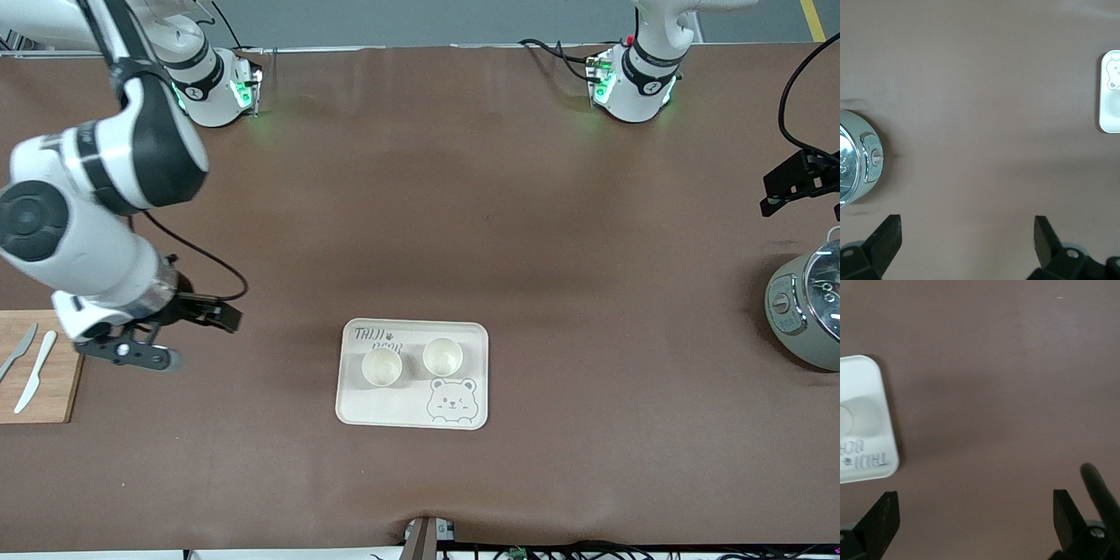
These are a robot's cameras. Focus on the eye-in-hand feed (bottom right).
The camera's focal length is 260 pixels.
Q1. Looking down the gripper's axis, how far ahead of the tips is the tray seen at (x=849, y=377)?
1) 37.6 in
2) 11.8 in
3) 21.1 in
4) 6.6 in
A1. 2)

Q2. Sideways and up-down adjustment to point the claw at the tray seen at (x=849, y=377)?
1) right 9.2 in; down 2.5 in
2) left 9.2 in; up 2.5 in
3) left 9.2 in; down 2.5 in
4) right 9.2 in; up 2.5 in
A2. 2)

